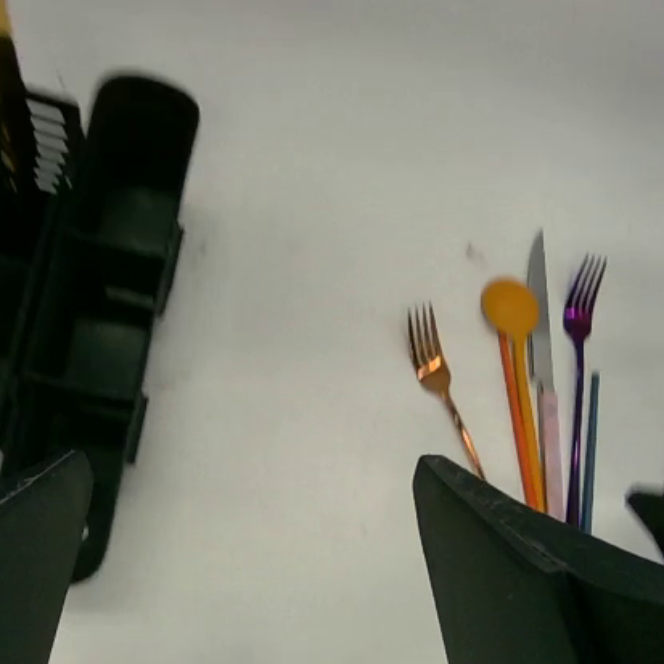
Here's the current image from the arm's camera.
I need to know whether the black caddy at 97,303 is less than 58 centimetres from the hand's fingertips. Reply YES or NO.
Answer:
YES.
